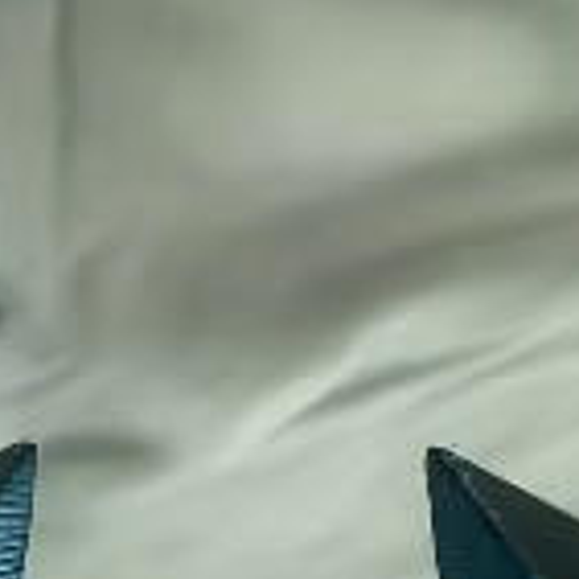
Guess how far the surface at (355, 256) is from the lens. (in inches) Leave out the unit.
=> 8.1
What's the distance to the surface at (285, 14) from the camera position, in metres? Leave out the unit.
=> 0.167
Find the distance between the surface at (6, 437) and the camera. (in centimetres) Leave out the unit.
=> 20.8
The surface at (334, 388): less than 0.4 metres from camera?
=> Yep
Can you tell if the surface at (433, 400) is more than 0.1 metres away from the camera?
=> Yep
